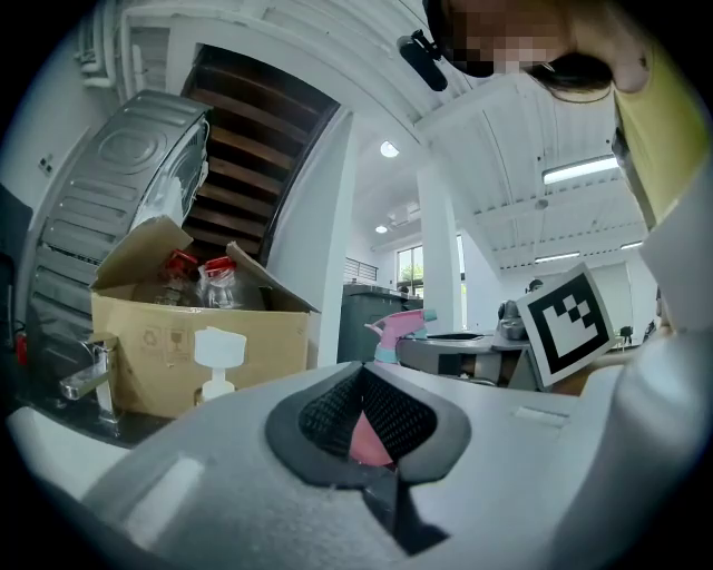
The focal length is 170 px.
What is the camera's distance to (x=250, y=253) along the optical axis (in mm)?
1855

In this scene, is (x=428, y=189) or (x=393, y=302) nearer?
(x=393, y=302)

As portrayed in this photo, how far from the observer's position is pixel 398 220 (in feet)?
19.667

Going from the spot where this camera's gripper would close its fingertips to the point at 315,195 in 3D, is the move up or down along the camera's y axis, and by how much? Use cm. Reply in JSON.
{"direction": "up", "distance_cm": 67.8}

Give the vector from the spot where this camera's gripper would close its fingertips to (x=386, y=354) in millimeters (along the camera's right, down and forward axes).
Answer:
(26, 35, 84)

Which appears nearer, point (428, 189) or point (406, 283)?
point (428, 189)

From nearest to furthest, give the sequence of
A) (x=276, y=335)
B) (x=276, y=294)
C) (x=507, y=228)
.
(x=276, y=335) → (x=276, y=294) → (x=507, y=228)

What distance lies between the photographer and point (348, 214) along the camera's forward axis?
32.87 inches

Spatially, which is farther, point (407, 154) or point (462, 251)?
point (462, 251)

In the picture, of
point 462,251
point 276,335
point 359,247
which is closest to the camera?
point 276,335

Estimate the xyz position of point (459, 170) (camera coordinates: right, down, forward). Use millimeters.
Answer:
(1245, -1374, 1662)

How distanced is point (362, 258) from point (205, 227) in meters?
6.230

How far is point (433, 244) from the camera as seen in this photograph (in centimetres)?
126.6

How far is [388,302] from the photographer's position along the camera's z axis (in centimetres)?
110.8

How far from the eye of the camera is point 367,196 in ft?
17.679

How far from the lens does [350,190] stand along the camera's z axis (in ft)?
2.837

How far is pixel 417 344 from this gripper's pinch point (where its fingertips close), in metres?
0.074

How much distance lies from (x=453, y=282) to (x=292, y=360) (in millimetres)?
1137

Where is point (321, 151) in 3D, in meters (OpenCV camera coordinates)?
(-0.353, -1.254, 1.359)

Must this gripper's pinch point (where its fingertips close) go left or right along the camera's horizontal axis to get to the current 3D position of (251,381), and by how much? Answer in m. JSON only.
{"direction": "left", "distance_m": 0.245}

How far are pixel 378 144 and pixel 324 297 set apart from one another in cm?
439.7

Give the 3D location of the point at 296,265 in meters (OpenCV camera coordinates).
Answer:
(-0.405, -0.111, 1.073)

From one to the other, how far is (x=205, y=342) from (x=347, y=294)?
2.964 feet

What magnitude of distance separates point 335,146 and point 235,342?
145.7cm

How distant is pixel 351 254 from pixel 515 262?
19.387 ft

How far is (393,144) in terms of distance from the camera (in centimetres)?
126.3

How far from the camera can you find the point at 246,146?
1059 millimetres
